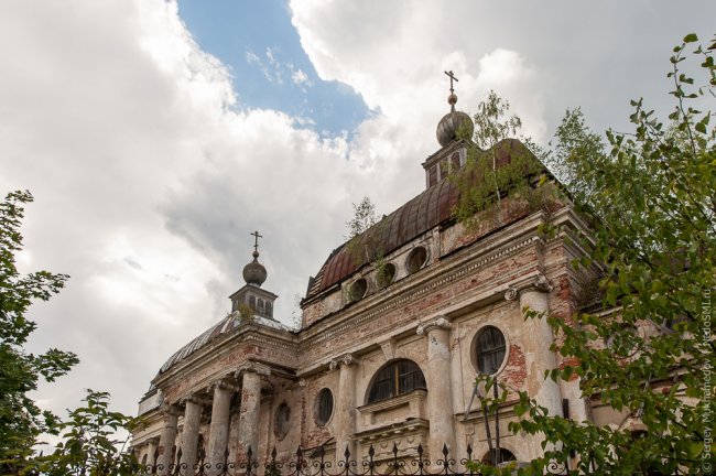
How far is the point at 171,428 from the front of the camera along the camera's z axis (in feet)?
66.0

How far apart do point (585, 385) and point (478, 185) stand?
1038cm

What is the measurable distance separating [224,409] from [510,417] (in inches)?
358

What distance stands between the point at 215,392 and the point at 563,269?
1105 centimetres

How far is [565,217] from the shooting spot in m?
12.5

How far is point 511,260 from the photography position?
505 inches

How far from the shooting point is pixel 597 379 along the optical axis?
14.8ft

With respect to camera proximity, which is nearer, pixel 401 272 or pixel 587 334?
pixel 587 334

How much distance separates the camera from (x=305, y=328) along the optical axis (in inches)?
701

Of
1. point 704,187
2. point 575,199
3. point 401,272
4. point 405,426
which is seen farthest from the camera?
point 401,272

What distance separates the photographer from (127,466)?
13.4 feet

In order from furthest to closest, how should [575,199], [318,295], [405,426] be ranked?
[318,295] → [405,426] → [575,199]

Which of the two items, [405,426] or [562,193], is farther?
[405,426]

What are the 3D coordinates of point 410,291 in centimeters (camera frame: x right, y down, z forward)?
(137, 140, 1484)

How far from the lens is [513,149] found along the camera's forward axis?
1552 centimetres

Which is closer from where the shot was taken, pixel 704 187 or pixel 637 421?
pixel 704 187

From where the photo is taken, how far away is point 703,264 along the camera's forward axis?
413 cm

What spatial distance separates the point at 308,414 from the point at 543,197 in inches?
365

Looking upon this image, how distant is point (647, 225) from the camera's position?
4582 millimetres

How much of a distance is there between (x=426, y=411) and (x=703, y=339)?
10.1m

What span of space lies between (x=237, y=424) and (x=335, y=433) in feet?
17.7

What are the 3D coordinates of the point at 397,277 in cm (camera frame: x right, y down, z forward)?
(114, 114, 1648)

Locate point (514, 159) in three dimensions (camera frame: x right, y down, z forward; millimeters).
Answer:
(4032, -2023, 14547)
